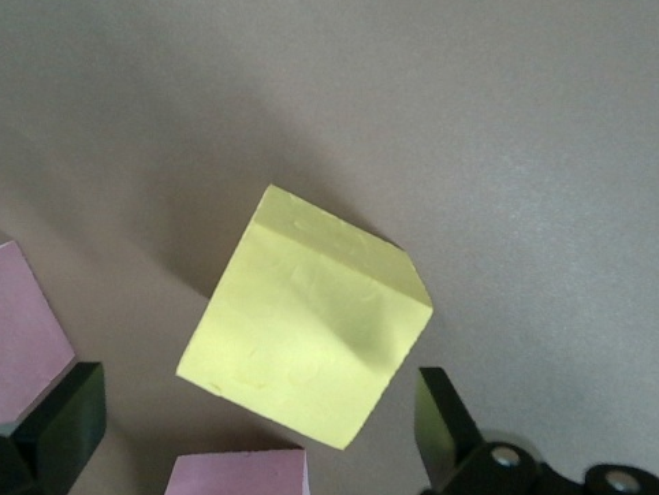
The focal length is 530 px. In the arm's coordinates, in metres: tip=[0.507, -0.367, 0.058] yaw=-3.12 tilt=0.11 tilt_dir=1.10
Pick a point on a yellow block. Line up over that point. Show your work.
Yellow block: pixel (304, 331)
Where the gripper would land: (263, 382)
Error right in the image ≈ 0.013 m
Error up in the image ≈ 0.018 m
Image right, in the arm's axes = (cos(yaw), sin(yaw)) = (cos(-3.12), sin(-3.12)) = (-1.000, -0.022)
Image up, in the arm's axes = (-sin(yaw), cos(yaw)) = (0.022, -1.000)
Move = error right × image right + error up × image up = 0.013 × (-1.000, -0.022) + 0.018 × (0.022, -1.000) = (-0.013, -0.018) m
Target = tip + move = (0.507, -0.367) + (-0.013, -0.018) = (0.494, -0.385) m
Length of the move = √((-0.013)² + (-0.018)²) = 0.022 m
Lined up already (within 0.02 m)? 0.022 ≥ 0.02, so no
